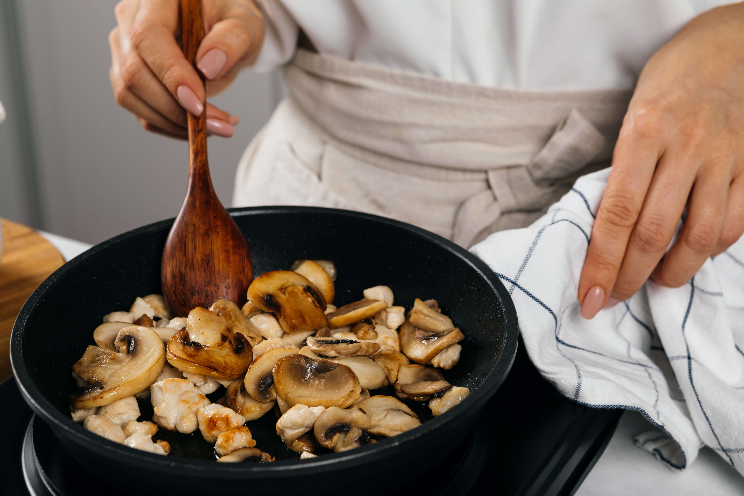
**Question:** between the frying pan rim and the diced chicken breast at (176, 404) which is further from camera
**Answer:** The farther one is the diced chicken breast.

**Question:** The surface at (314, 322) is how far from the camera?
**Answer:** 545 millimeters from the camera.

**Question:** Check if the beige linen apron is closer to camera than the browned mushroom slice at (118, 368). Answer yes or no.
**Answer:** No

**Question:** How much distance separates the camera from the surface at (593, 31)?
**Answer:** 657 millimeters or so.

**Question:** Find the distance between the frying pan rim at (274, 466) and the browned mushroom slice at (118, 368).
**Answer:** Looks like 142 millimeters.

